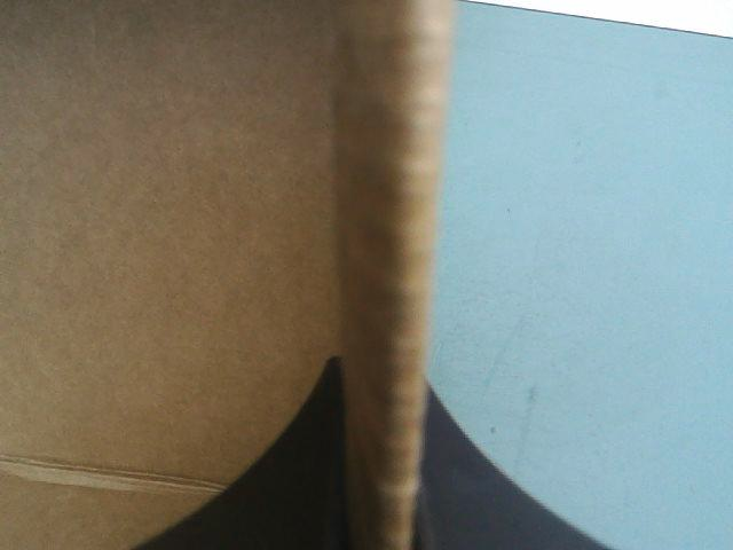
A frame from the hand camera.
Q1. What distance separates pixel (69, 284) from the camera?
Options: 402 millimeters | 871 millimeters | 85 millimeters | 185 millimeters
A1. 185 millimeters

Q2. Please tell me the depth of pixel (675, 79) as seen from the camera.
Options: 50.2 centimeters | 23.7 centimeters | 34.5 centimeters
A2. 50.2 centimeters

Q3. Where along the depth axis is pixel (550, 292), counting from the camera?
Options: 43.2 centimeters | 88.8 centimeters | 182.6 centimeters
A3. 43.2 centimeters

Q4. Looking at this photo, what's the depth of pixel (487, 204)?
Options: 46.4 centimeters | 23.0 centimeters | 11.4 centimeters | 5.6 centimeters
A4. 46.4 centimeters

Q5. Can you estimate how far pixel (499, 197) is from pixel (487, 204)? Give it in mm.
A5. 12 millimeters.

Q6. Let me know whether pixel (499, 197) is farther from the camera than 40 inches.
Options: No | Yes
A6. No

